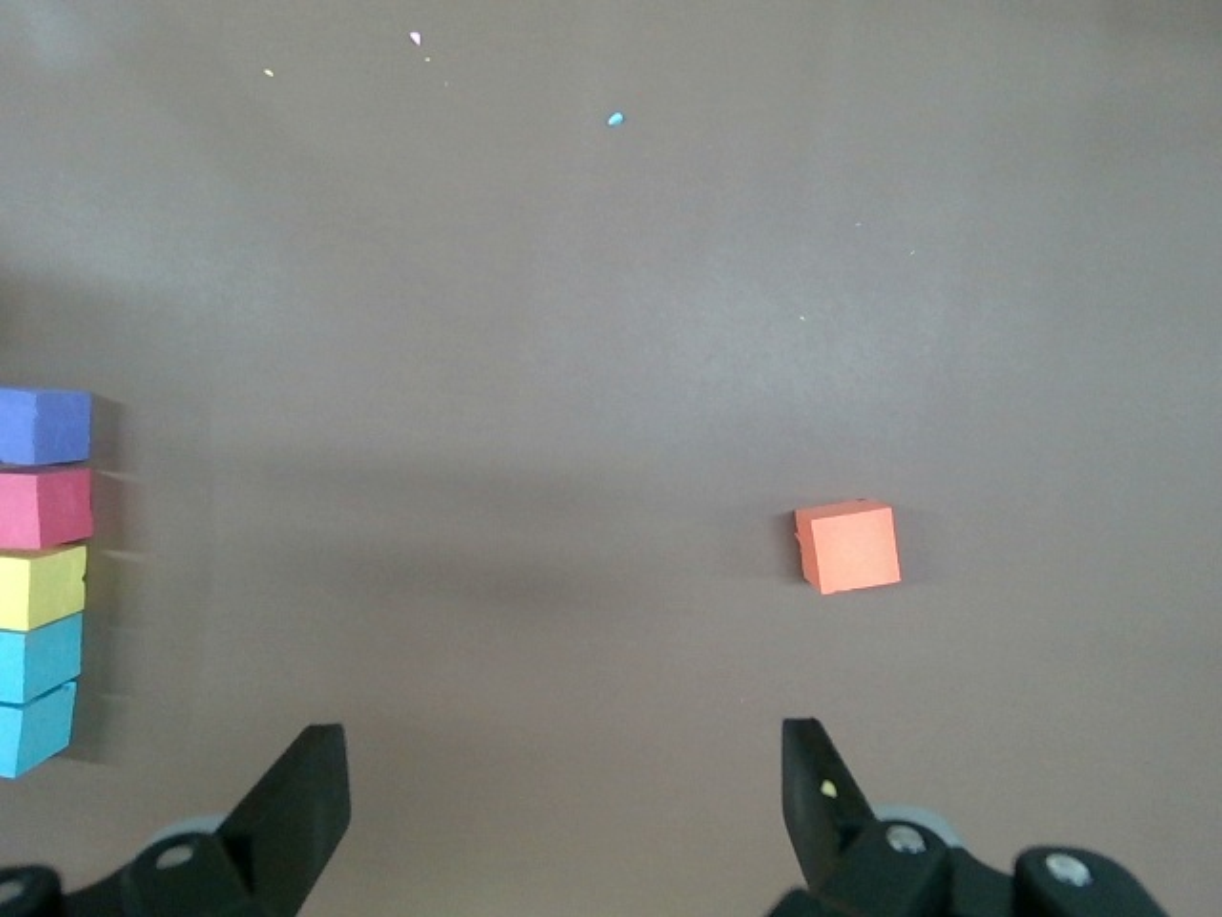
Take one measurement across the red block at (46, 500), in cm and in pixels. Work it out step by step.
Actual span ≈ 6.5 cm
Edges: (46, 469), (46, 547)
Span in pixels = 547 - 469 = 78 px
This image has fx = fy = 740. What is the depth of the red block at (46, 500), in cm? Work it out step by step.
Distance from the camera = focal length × actual span / span in pixels = 740 × 6.5 / 78 = 61.7 cm
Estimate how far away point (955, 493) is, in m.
0.611
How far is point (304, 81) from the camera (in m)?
0.602
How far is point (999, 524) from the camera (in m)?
0.612
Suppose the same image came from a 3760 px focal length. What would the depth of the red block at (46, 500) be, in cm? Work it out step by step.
Distance from the camera = focal length × actual span / span in pixels = 3760 × 6.5 / 78 = 313.3 cm
